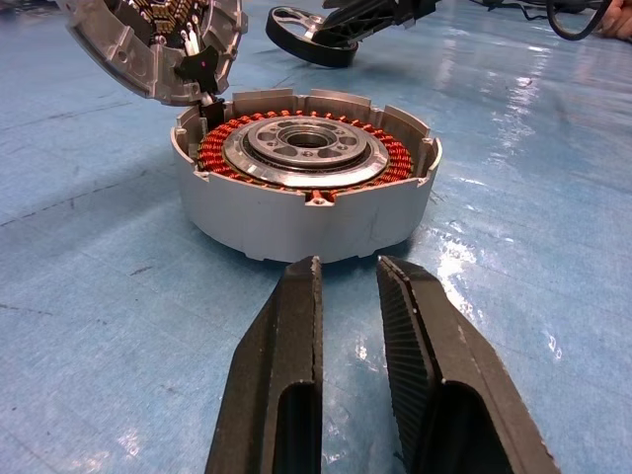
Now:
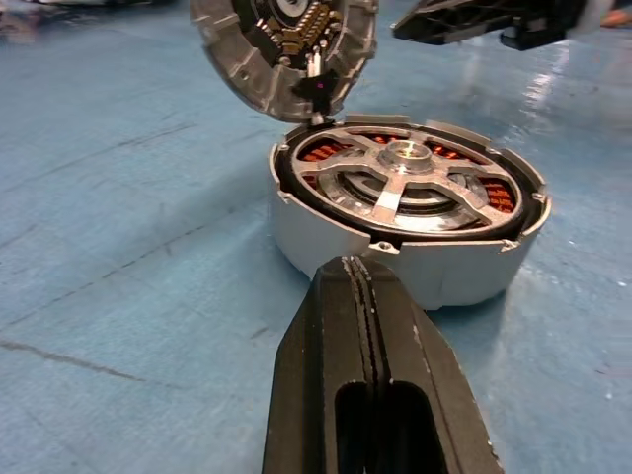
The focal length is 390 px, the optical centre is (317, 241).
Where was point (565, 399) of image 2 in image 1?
hidden
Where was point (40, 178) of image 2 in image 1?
out of view
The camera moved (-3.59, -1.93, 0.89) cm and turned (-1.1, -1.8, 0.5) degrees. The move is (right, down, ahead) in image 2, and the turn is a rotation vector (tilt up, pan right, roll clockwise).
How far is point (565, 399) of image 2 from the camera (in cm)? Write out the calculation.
In image 1: hidden, so can't triangulate
Depth ≈ 10.9 cm
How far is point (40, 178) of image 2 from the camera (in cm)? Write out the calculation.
In image 1: out of view, so can't triangulate
Depth ≈ 18.7 cm
